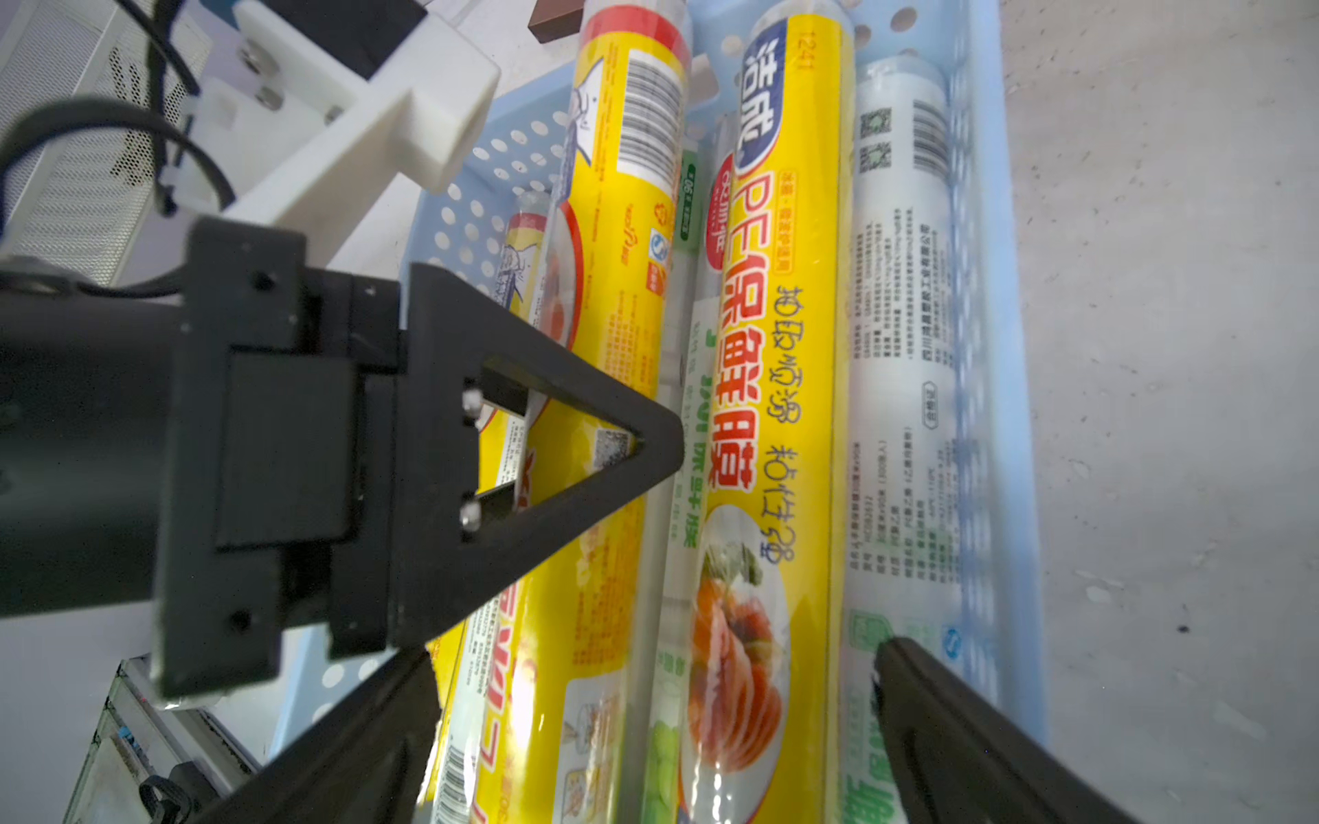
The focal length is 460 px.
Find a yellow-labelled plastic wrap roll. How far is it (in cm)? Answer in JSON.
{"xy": [758, 757], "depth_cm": 10.6}
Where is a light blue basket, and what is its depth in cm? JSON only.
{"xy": [455, 238], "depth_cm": 26.5}
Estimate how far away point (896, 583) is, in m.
0.126
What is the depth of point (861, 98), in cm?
16.8
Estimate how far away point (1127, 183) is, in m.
0.164
